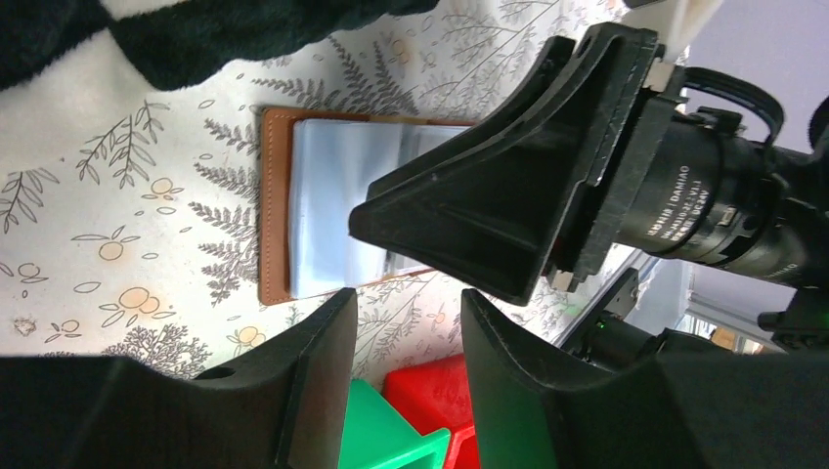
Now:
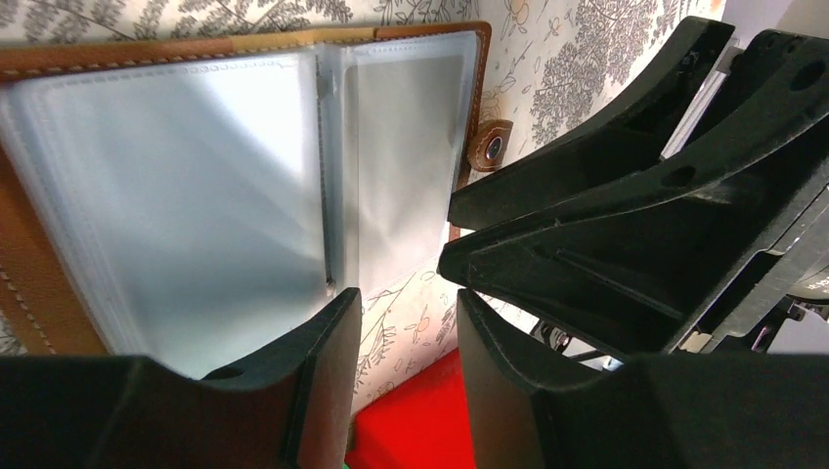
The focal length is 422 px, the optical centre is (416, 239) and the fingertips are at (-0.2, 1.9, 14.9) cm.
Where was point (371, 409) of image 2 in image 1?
[398, 372]
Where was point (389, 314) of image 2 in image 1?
[418, 297]
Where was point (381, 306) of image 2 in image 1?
[413, 289]
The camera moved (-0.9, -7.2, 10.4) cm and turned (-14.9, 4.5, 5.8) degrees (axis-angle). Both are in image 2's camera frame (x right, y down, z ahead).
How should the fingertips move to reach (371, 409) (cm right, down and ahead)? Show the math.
Same point in image 1: (398, 372)
Lens distortion: small
Without the rotation = (398, 372) rotated by (14.9, -4.5, -5.8) degrees = (374, 261)
Shift in y = 261 - 409 = -148 px
Pixels from centre = 261 - 239 = 22 px
Depth = (focal length * move down - pixels from centre * move ahead) / shift = (422 * (-7.2) - 22 * 10.4) / (-148) = (-3038.4 - 228.8) / (-148) = -3267.2 / (-148) = 22.1 cm
Right of the camera = (x - centre x) * depth / focal length = (371 - 416) * 22.1 / 422 = -2.4 cm
Down from the camera = (y - centre y) * depth / focal length = (409 - 239) * 22.1 / 422 = 8.9 cm
From the fingertips = (right, down, depth) - fingertips = (-2.4, 8.9, 22.1) - (-0.2, 1.9, 14.9) = (-2.2, 7.0, 7.2) cm
Is that point where the fingertips would close? no
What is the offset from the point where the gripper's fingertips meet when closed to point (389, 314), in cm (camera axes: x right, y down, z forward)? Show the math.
Same point in image 1: (418, 297)
Lens distortion: small
Without the rotation = (418, 297) rotated by (14.9, -4.5, -5.8) degrees = (385, 188)
Shift in y = 188 - 314 = -126 px
Pixels from centre = 188 - 239 = -51 px
Depth = (focal length * move down - pixels from centre * move ahead) / shift = (422 * (-7.2) - (-51) * 10.4) / (-126) = (-3038.4 - (-530.4)) / (-126) = -2508 / (-126) = 19.9 cm
Right of the camera = (x - centre x) * depth / focal length = (389 - 416) * 19.9 / 422 = -1.3 cm
Down from the camera = (y - centre y) * depth / focal length = (314 - 239) * 19.9 / 422 = 3.5 cm
From the fingertips = (right, down, depth) - fingertips = (-1.3, 3.5, 19.9) - (-0.2, 1.9, 14.9) = (-1.1, 1.6, 5.0) cm
Is that point where the fingertips would close? no
